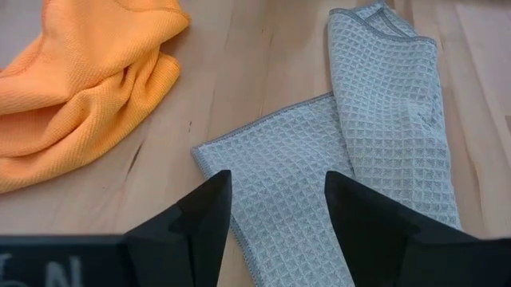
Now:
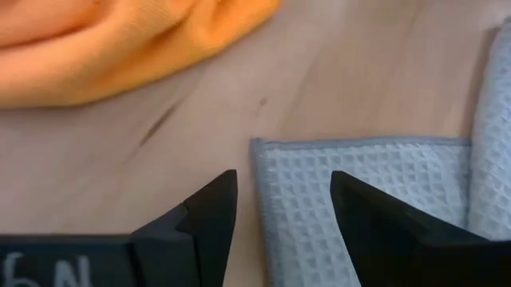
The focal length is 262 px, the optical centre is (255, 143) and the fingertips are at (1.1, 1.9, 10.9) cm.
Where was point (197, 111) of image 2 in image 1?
[154, 143]
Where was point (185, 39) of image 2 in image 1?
[134, 108]
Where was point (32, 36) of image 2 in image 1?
[58, 137]
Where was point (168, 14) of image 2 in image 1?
[119, 100]
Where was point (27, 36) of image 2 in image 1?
[56, 138]
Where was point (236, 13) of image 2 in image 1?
[157, 84]
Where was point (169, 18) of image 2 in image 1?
[120, 102]
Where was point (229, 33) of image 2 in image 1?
[157, 96]
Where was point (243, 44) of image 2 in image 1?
[169, 97]
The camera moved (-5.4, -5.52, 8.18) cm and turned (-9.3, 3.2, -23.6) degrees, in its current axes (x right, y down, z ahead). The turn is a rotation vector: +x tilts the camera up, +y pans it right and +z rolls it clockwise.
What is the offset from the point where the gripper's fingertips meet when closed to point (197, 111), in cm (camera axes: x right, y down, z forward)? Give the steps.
Match in image 1: (154, 143)
Lens distortion: small
With the camera's turn undone = (154, 143) rotated by (9.3, -3.2, 23.6) degrees = (152, 55)
Disparity in y = 55 - 111 = -56 px
Pixels from centre = 55 - 143 = -88 px
Depth = (focal length × move down - pixels from centre × move ahead) / disparity = (262 × (-5.52) - (-88) × 8.18) / (-56) = (-1446.24 - (-719.84)) / (-56) = -726.4 / (-56) = 13.0 cm
Right of the camera = (x - centre x) × depth / focal length = (197 - 255) × 13.0 / 262 = -2.9 cm
Down from the camera = (y - centre y) × depth / focal length = (111 - 143) × 13.0 / 262 = -1.6 cm
Offset = (right, down, depth) - fingertips = (-2.9, -1.6, 13.0) - (1.1, 1.9, 10.9) = (-4.0, -3.5, 2.1) cm
Between the fingers? no
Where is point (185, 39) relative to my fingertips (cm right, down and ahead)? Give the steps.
Match in image 1: (134, 108)
Lens distortion: small
With the camera's turn undone = (134, 108) rotated by (9.3, -3.2, 23.6) degrees = (145, 10)
Disparity in x = 145 - 185 = -40 px
Pixels from centre = 145 - 255 = -110 px
Depth = (focal length × move right - pixels from centre × move ahead) / disparity = (262 × (-5.4) - (-110) × 8.18) / (-40) = (-1414.8 - (-899.8)) / (-40) = -515 / (-40) = 12.9 cm
Right of the camera = (x - centre x) × depth / focal length = (185 - 255) × 12.9 / 262 = -3.4 cm
Down from the camera = (y - centre y) × depth / focal length = (39 - 143) × 12.9 / 262 = -5.1 cm
Offset = (right, down, depth) - fingertips = (-3.4, -5.1, 12.9) - (1.1, 1.9, 10.9) = (-4.5, -7.0, 2.0) cm
Between the fingers? no
